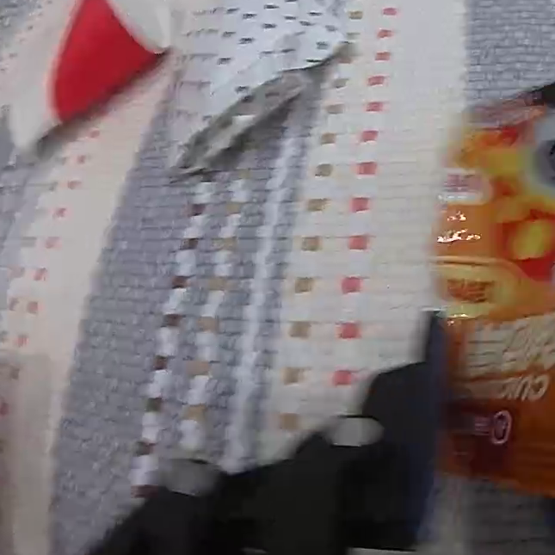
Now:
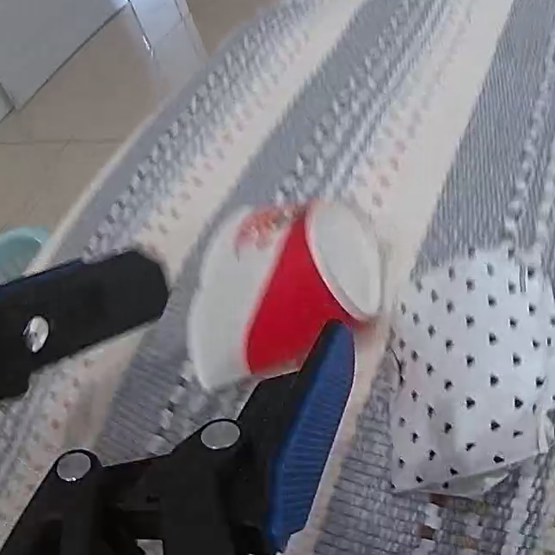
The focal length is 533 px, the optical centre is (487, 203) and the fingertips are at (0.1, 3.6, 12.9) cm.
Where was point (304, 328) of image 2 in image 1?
[103, 68]
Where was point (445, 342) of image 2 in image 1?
[208, 32]
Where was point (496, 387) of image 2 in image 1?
[247, 45]
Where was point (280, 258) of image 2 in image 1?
[79, 13]
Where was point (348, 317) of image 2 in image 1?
[143, 50]
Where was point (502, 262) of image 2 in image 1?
out of view
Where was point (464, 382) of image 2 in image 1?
[219, 49]
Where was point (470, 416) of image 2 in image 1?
[220, 70]
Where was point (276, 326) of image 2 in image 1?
[78, 70]
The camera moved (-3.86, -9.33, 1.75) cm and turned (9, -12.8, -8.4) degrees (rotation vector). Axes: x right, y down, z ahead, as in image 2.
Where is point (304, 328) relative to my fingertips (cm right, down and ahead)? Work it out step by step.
Match in image 1: (103, 68)
Lens distortion: too large to triangulate
Depth ≈ 18.5 cm
Right of the camera ≈ -6.8 cm
Down from the camera ≈ 4.6 cm
Offset = (right, down, depth) − fingertips = (-6.8, 4.6, 18.5) − (0.1, 3.6, 12.9) = (-6.9, 1.0, 5.6) cm
Would the fingertips close on that exact spot? no
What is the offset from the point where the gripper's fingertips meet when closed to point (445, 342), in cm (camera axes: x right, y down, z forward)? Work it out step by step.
Match in image 1: (208, 32)
Lens distortion: too large to triangulate
Depth ≈ 18.6 cm
Right of the camera ≈ -1.5 cm
Down from the camera ≈ 5.0 cm
Offset = (right, down, depth) − fingertips = (-1.5, 5.0, 18.6) − (0.1, 3.6, 12.9) = (-1.6, 1.4, 5.7) cm
Would the fingertips close on that exact spot? no
